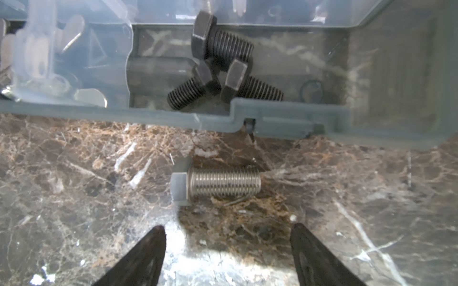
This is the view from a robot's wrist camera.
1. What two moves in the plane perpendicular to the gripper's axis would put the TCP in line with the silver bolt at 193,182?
left: 20 millimeters and up: 30 millimeters
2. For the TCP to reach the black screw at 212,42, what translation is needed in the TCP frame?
left: 10 millimeters, up: 94 millimeters and forward: 39 millimeters
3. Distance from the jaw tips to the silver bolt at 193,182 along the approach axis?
~8 millimeters
